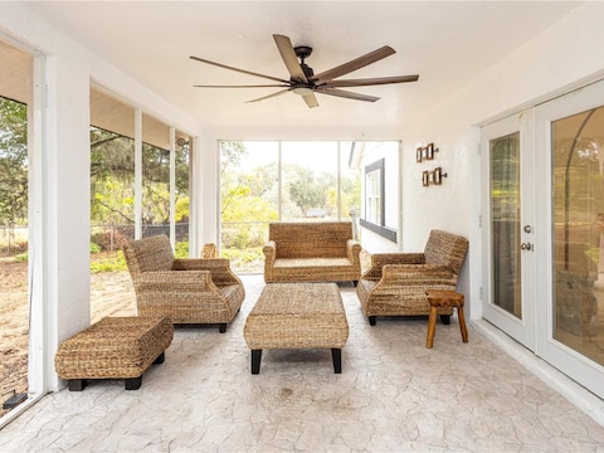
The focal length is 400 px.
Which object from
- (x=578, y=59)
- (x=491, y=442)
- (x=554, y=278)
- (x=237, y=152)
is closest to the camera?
(x=491, y=442)

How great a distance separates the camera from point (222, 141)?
6.58 metres

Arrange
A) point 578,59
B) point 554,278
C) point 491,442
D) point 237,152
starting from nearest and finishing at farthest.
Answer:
1. point 491,442
2. point 578,59
3. point 554,278
4. point 237,152

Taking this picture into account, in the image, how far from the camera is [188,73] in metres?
3.77

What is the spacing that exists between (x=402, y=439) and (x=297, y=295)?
1.61 meters

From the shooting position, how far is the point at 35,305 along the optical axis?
2.65m

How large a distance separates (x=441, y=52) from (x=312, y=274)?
315 cm

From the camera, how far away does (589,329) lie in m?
2.50

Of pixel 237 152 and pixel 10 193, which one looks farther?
pixel 237 152

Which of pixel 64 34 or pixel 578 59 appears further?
pixel 64 34

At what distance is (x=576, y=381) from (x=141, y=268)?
11.4ft

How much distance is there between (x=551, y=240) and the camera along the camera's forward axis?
9.31 ft

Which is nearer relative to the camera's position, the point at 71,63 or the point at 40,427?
the point at 40,427

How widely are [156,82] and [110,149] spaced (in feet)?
2.83

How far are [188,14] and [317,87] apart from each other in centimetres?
106

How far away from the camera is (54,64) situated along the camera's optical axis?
273cm

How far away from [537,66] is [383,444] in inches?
105

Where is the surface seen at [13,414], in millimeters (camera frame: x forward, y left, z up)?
(2347, 1643, -1072)

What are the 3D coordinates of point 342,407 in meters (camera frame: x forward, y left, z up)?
(2.39, -0.24, -1.07)

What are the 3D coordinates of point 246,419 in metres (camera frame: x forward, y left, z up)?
(2.28, 0.31, -1.09)

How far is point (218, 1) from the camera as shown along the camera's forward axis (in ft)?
7.84

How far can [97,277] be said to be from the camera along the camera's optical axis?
138 inches

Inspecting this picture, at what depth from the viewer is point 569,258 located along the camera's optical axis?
2.67m
